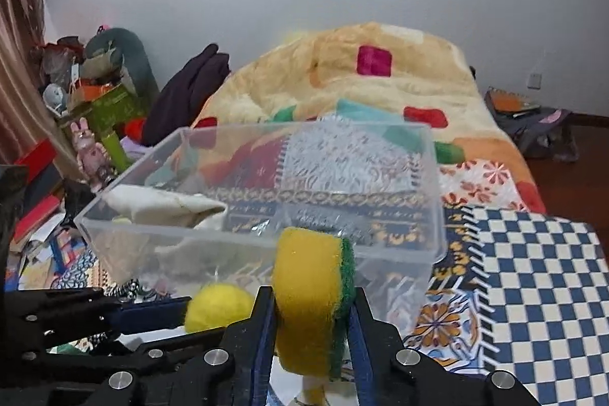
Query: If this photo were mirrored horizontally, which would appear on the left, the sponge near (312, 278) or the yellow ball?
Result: the sponge
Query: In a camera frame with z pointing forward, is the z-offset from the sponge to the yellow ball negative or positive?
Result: positive
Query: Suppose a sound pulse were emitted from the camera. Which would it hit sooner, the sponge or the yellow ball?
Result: the sponge
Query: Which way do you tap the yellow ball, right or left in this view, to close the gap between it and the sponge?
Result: right
